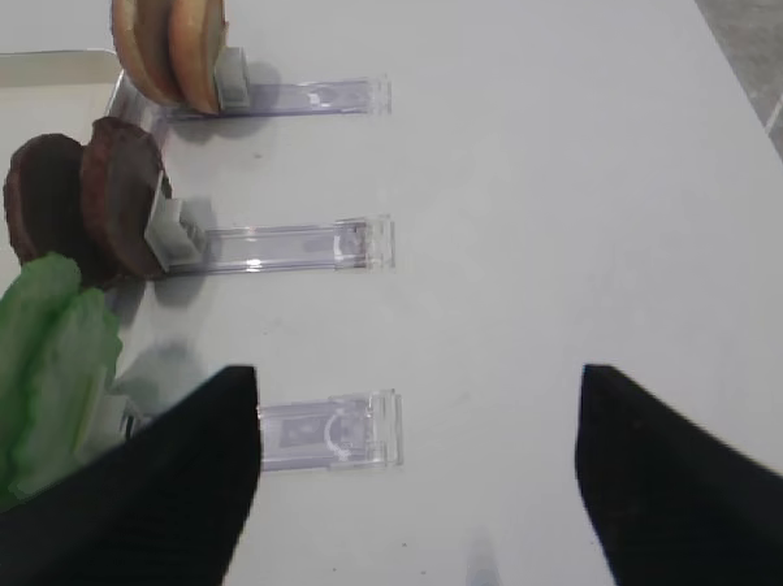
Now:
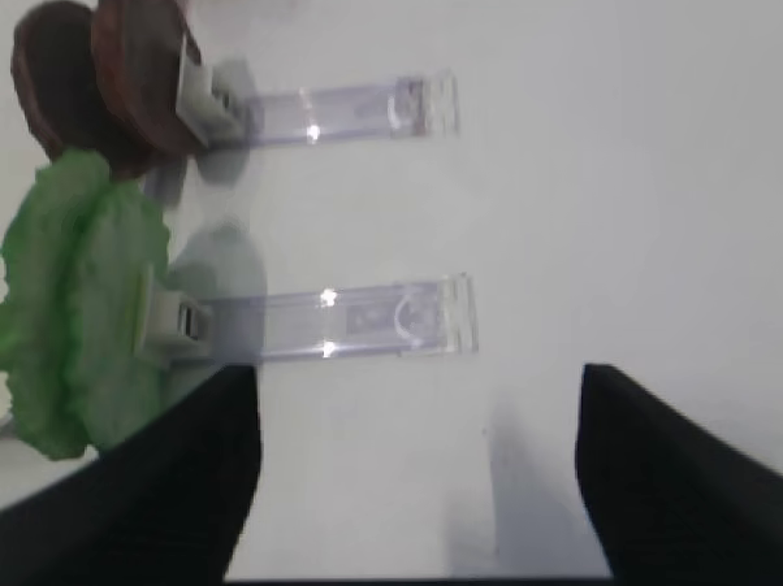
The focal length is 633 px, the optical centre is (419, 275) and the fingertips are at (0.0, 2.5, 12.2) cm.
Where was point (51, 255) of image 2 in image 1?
[23, 338]
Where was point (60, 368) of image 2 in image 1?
[11, 446]
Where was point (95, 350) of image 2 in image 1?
[44, 433]
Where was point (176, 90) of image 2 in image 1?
[147, 217]
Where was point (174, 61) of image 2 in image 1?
[149, 193]
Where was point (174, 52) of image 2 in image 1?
[150, 186]
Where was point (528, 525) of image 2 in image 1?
out of view
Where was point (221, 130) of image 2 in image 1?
[182, 257]
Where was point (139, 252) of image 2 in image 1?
[95, 356]
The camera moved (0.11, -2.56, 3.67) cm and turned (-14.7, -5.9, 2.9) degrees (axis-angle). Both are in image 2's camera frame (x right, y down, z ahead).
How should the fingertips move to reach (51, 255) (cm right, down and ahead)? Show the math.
In image 1: (23, 338)
Lens distortion: small
With the camera's turn undone = (23, 338) rotated by (14.7, 5.9, -2.9) degrees = (107, 193)
Shift in y = 193 - 255 = -62 px
Pixels from centre = 193 - 275 = -82 px
Depth = (focal length * move down - pixels from centre * move ahead) / shift = (633 * (-2.56) - (-82) * 3.67) / (-62) = (-1620.48 - (-300.94)) / (-62) = -1319.54 / (-62) = 21.3 cm
Right of the camera = (x - centre x) * depth / focal length = (51 - 419) * 21.3 / 633 = -12.4 cm
Down from the camera = (y - centre y) * depth / focal length = (255 - 275) * 21.3 / 633 = -0.7 cm
From the fingertips = (right, down, depth) - fingertips = (-12.4, -0.7, 21.3) - (0.0, 2.5, 12.2) = (-12.4, -3.2, 9.1) cm
Would the fingertips close on that exact spot? no
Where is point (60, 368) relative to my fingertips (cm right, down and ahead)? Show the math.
In image 1: (11, 446)
Lens distortion: small
With the camera's turn undone = (11, 446) rotated by (14.7, 5.9, -2.9) degrees = (115, 292)
Shift in y = 292 - 368 = -76 px
Pixels from centre = 292 - 275 = 17 px
Depth = (focal length * move down - pixels from centre * move ahead) / shift = (633 * (-2.56) - 17 * 3.67) / (-76) = (-1620.48 - 62.39) / (-76) = -1682.87 / (-76) = 22.1 cm
Right of the camera = (x - centre x) * depth / focal length = (60 - 419) * 22.1 / 633 = -12.5 cm
Down from the camera = (y - centre y) * depth / focal length = (368 - 275) * 22.1 / 633 = 3.2 cm
From the fingertips = (right, down, depth) - fingertips = (-12.5, 3.2, 22.1) - (0.0, 2.5, 12.2) = (-12.5, 0.7, 9.9) cm
Would the fingertips close on that exact spot? no
